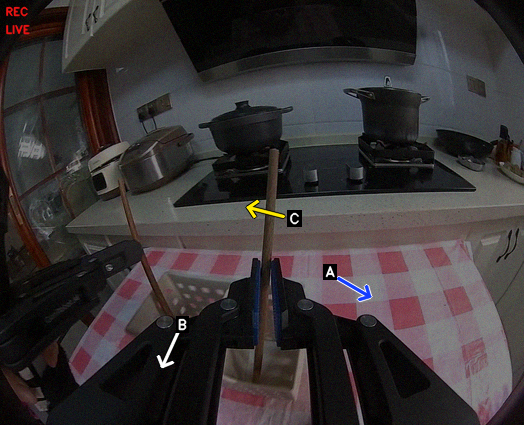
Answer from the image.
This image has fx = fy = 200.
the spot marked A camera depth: 278 mm
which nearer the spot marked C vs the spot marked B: the spot marked B
